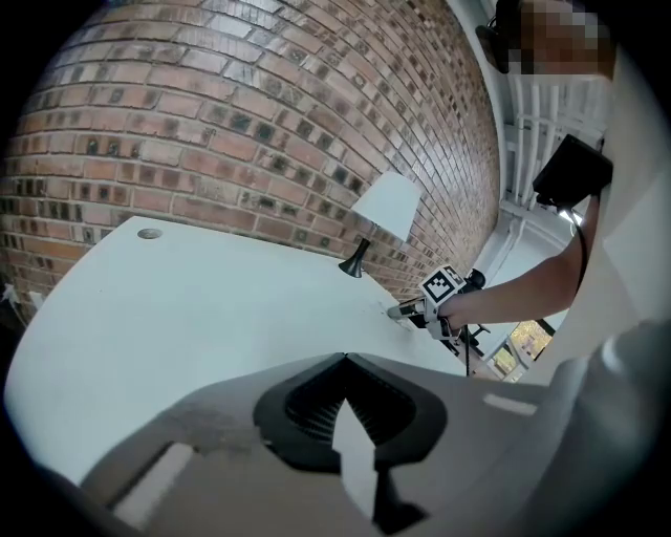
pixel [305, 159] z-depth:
39.8 cm
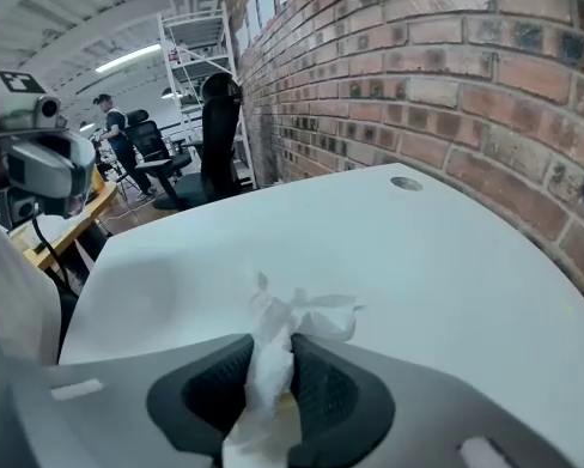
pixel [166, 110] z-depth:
310.1 cm
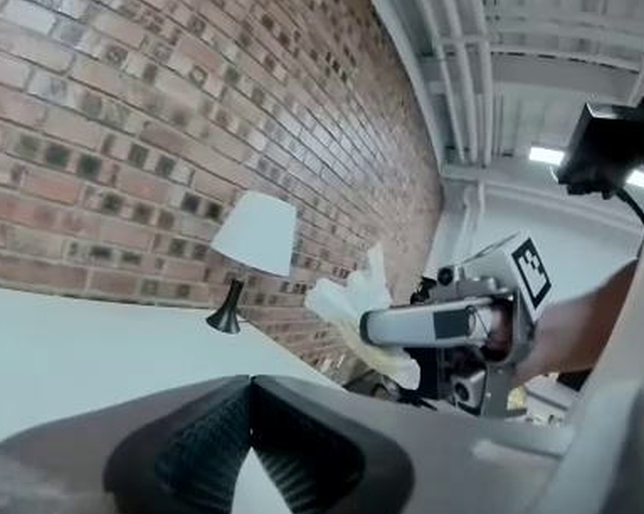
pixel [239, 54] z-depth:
55.6 cm
